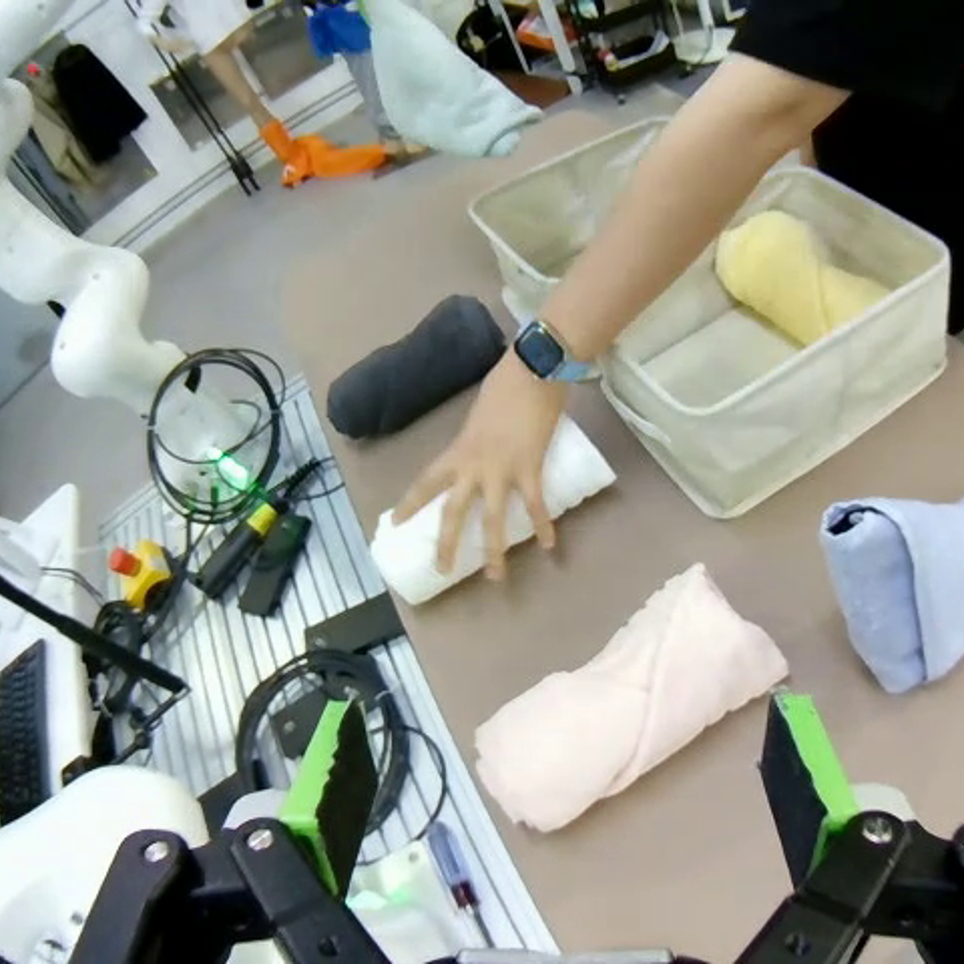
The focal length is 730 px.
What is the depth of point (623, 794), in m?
0.514
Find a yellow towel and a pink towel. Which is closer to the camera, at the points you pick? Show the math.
Yellow towel: pixel (772, 270), depth: about 65.1 cm
Pink towel: pixel (581, 734), depth: about 46.6 cm
Compare the depths: 46.6 < 65.1
Closer: pink towel
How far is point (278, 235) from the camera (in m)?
3.180
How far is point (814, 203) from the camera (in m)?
0.656
